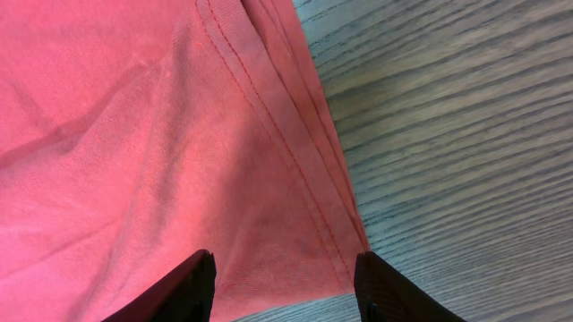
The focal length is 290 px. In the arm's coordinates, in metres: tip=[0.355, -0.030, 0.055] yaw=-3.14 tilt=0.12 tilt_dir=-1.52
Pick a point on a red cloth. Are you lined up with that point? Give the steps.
Red cloth: at (172, 159)
Going straight down, the gripper lands at: (285, 186)
Gap right in the picture ≈ -0.060 m
Gap up in the picture ≈ 0.014 m
Picture right, in the arm's axes = (cos(yaw), sin(yaw)) = (cos(-3.14), sin(-3.14)) = (-1.000, -0.002)
Picture up, in the arm's axes = (-sin(yaw), cos(yaw)) = (0.002, -1.000)
Move = gap right × picture right + gap up × picture up = -0.060 × (-1.000, -0.002) + 0.014 × (0.002, -1.000) = (0.060, -0.014) m
Target = tip + move = (0.355, -0.030) + (0.060, -0.014) = (0.415, -0.044) m
Length of the move = √(0.060² + (-0.014)²) = 0.062 m
Lined up (within 0.02 m)? 0.062 ≥ 0.02, so no
